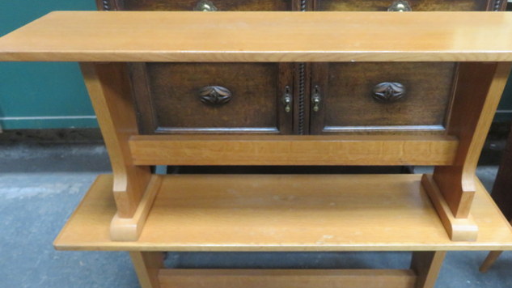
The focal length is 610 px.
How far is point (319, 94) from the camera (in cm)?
163.0
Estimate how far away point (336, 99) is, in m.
1.642
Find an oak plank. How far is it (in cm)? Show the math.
Position in the image: (287, 216)
Opposite edges: (74, 216), (507, 222)
Size in the image = sqrt((507 - 74)^2 + (222 - 216)^2) = 433 px
Real size: about 99.6 cm
Distance = focal length * real size / size in the image = 610 * 99.6 / 433 = 140.3 cm
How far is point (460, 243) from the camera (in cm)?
133.2
